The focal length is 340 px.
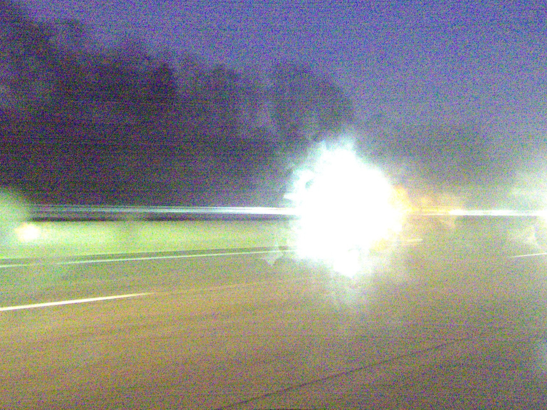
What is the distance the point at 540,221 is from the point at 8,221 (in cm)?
2874

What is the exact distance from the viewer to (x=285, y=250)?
10871 millimetres

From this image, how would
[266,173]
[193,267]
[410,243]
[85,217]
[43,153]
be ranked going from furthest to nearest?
[266,173] → [43,153] → [410,243] → [85,217] → [193,267]

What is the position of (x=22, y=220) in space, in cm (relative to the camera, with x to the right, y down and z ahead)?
(-668, 39, 929)

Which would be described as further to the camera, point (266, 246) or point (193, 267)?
point (266, 246)

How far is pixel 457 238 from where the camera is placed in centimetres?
1568

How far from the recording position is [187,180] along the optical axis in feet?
132

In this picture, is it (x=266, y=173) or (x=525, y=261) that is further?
(x=266, y=173)

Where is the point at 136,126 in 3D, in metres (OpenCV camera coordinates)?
(-20.33, -11.22, 51.07)

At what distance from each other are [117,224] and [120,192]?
28738mm

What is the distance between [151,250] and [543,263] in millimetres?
11280

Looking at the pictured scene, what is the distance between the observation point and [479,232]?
18695 millimetres

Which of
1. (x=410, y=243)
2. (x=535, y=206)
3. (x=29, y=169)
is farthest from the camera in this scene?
(x=29, y=169)

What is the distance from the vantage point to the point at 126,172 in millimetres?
37309

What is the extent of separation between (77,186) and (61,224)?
29.8 m

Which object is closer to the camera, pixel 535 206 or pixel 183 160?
pixel 535 206

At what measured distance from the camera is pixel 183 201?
38.0m

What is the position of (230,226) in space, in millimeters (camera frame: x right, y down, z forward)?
(-1521, 724, 11928)

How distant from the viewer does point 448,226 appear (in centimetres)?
1764

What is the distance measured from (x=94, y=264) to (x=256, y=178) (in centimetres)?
3681

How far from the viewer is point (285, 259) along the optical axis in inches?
365

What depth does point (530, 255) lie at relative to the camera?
1032 cm

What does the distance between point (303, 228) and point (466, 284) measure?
7362mm
